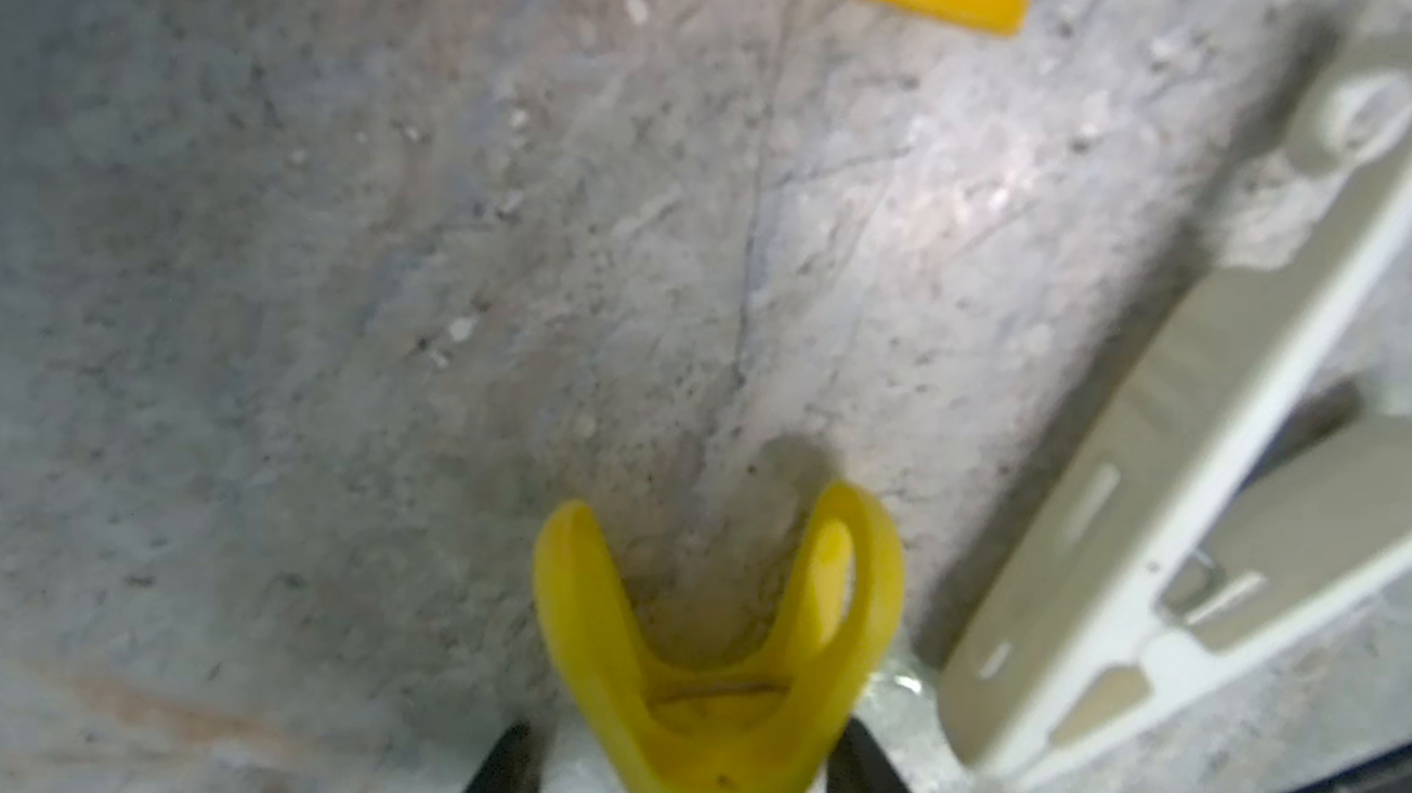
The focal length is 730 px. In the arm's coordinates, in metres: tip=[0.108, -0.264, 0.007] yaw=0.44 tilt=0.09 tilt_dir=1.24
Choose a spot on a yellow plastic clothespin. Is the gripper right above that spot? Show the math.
Yellow plastic clothespin: at (715, 686)
Going straight down, the gripper lands at: (683, 747)
Offset right in the image ≈ 0.003 m
Offset up in the image ≈ 0.013 m
Image right, in the arm's axes = (cos(yaw), sin(yaw)) = (cos(0.44), sin(0.44)) = (0.905, 0.426)
Image up, in the arm's axes = (-sin(yaw), cos(yaw)) = (-0.426, 0.905)
Move = offset right × image right + offset up × image up = 0.003 × (0.905, 0.426) + 0.013 × (-0.426, 0.905) = (-0.003, 0.013) m
Goal = tip + move = (0.108, -0.264) + (-0.003, 0.013) = (0.105, -0.251) m
Length of the move = √((-0.003)² + 0.013²) = 0.013 m
Lined up (within 0.02 m)? 0.013 < 0.02, so yes
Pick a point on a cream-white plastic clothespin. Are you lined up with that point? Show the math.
Cream-white plastic clothespin: at (1234, 459)
Going straight down, the gripper lands at: (683, 747)
Offset right in the image ≈ 0.051 m
Offset up in the image ≈ 0.047 m
Image right, in the arm's axes = (cos(yaw), sin(yaw)) = (cos(0.44), sin(0.44)) = (0.905, 0.426)
Image up, in the arm's axes = (-sin(yaw), cos(yaw)) = (-0.426, 0.905)
Move = offset right × image right + offset up × image up = 0.051 × (0.905, 0.426) + 0.047 × (-0.426, 0.905) = (0.026, 0.064) m
Goal = tip + move = (0.108, -0.264) + (0.026, 0.064) = (0.134, -0.200) m
Length of the move = √(0.026² + 0.064²) = 0.069 m
Lined up (within 0.02 m)? 0.069 ≥ 0.02, so no
